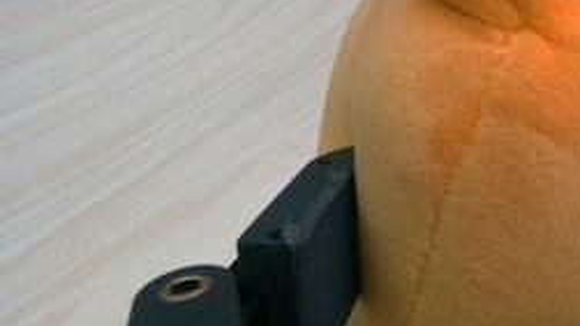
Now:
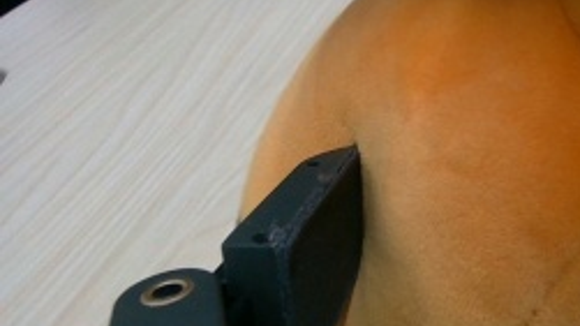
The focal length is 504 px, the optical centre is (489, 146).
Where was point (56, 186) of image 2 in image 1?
[149, 56]
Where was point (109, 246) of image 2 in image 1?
[193, 129]
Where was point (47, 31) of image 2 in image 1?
out of view
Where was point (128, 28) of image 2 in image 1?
out of view
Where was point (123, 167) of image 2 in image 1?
[218, 60]
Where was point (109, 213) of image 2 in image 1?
[198, 99]
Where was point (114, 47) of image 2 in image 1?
out of view
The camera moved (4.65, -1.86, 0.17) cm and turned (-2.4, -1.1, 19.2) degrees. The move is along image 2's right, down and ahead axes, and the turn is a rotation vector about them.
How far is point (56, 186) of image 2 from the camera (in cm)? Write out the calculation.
Match in image 1: (149, 56)
Lens distortion: small
Without the rotation = (149, 56) rotated by (2.4, 1.1, -19.2) degrees = (148, 150)
Parallax in x = 148 − 56 = 92 px
Pixels from centre = 148 − 489 = -341 px
Depth = (focal length × move right − pixels from centre × move ahead) ÷ parallax = (504 × 4.65 − (-341) × 0.17) ÷ 92 = (2343.6 − (-57.97)) ÷ 92 = 2401.57 ÷ 92 = 26.1 cm
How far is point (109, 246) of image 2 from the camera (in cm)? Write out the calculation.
Match in image 1: (193, 129)
Lens distortion: small
Without the rotation = (193, 129) rotated by (2.4, 1.1, -19.2) degrees = (213, 204)
Parallax in x = 213 − 109 = 104 px
Pixels from centre = 213 − 489 = -276 px
Depth = (focal length × move right − pixels from centre × move ahead) ÷ parallax = (504 × 4.65 − (-276) × 0.17) ÷ 104 = (2343.6 − (-46.92)) ÷ 104 = 2390.52 ÷ 104 = 23.0 cm
